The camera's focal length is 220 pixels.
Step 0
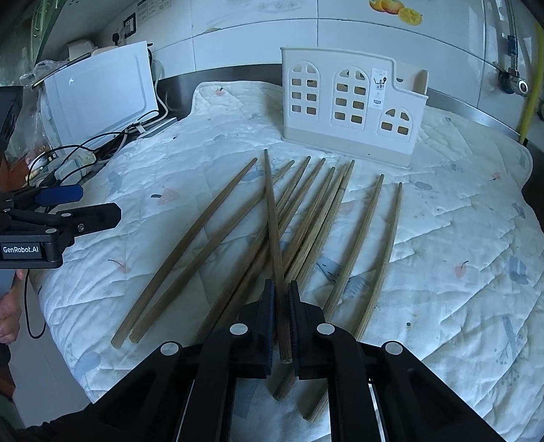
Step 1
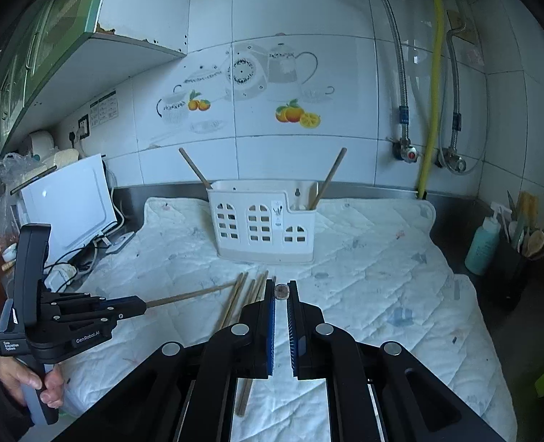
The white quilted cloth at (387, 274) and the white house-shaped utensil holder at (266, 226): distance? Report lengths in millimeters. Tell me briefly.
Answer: It's about 235 millimetres.
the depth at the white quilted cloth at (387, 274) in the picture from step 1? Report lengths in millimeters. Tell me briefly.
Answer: The white quilted cloth at (387, 274) in the picture from step 1 sits about 353 millimetres away.
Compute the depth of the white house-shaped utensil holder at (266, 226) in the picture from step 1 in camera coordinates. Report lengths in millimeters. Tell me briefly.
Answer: The depth is 382 millimetres.
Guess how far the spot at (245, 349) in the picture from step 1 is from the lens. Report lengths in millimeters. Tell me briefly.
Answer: About 69 millimetres from the camera.
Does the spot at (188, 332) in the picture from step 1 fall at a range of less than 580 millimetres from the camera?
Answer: Yes
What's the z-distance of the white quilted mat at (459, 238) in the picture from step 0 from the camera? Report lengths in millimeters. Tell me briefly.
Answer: The depth is 158 millimetres.
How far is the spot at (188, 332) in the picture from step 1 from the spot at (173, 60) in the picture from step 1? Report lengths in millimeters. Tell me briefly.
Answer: Around 624 millimetres, point to point.
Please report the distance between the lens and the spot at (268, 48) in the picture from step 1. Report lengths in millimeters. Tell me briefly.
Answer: About 394 millimetres from the camera.
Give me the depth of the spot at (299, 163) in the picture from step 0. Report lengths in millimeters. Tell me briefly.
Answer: That's 260 millimetres.
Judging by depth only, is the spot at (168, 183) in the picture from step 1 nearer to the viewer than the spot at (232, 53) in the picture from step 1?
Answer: No
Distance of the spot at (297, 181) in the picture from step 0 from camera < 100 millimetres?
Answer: No
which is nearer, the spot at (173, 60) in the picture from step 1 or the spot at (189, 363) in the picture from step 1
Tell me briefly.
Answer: The spot at (189, 363) in the picture from step 1, it seems.
